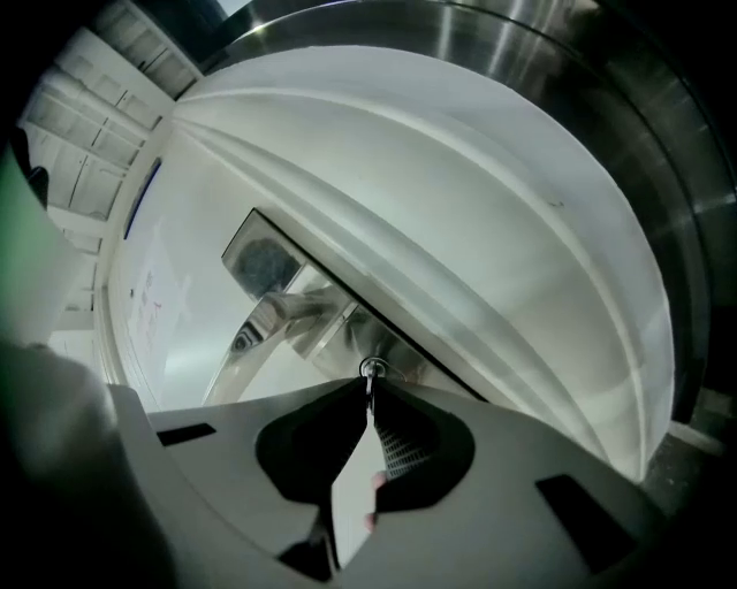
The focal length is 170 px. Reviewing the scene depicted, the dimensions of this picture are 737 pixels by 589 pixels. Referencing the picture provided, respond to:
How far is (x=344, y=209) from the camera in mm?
107

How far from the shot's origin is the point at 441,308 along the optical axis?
0.10 m

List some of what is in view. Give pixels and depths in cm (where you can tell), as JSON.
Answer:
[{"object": "steel lock plate", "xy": [333, 333], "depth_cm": 12.8}, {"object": "thin key", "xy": [369, 396]}]

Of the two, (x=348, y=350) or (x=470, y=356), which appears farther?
(x=348, y=350)

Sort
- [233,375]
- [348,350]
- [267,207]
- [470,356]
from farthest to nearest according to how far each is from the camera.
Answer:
1. [267,207]
2. [348,350]
3. [470,356]
4. [233,375]

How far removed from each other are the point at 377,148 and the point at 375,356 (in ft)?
0.47

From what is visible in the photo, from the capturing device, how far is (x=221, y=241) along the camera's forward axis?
6.32 inches

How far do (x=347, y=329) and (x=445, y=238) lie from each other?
90 mm

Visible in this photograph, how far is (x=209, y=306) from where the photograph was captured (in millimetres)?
160

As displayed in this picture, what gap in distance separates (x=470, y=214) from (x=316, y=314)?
119 mm

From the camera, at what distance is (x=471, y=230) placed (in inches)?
3.44

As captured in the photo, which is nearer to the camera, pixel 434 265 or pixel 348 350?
pixel 434 265

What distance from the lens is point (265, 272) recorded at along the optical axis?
143mm

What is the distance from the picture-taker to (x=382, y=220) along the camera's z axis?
0.333ft

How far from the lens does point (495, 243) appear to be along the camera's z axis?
0.08m

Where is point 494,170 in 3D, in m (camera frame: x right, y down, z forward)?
(0.074, -0.073, 0.078)

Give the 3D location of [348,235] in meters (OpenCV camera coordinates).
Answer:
(-0.014, -0.037, 0.108)

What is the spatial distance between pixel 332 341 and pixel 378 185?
0.11 meters
